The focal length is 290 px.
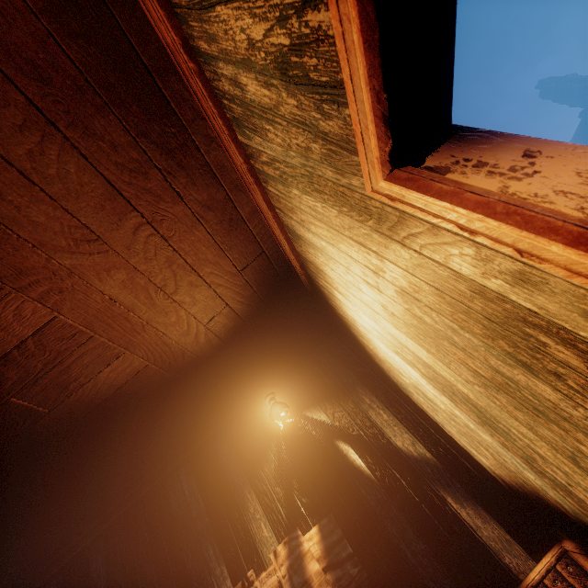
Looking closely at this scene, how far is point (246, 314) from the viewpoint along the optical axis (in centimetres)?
342

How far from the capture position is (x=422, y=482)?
9.75 feet

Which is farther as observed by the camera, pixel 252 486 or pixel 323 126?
pixel 252 486

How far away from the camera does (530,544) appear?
2482mm

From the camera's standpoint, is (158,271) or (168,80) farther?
(158,271)

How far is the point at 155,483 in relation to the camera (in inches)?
153

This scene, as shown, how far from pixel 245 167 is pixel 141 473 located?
4.07 meters

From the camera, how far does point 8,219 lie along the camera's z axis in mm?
1834

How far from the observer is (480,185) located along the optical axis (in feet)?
2.63

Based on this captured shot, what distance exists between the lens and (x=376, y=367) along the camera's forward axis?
3811 mm

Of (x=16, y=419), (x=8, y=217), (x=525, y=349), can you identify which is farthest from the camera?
(x=16, y=419)

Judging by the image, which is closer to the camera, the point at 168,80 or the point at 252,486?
the point at 168,80

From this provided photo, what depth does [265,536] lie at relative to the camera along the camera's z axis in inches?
125

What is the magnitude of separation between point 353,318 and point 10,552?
4.69 metres

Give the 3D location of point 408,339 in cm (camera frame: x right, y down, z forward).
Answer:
(83, 33, 213)

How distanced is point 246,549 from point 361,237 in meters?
3.56

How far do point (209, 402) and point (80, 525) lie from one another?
2.23 metres

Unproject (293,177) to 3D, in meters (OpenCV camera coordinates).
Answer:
(0.00, -0.72, 1.82)

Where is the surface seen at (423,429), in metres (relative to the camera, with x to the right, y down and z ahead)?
(1.42, 1.49, 3.23)

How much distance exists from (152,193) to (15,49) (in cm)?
94

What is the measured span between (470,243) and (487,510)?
9.79 feet

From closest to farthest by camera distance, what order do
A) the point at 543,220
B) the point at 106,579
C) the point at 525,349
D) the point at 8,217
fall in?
the point at 543,220, the point at 525,349, the point at 8,217, the point at 106,579

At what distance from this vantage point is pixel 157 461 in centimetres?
395
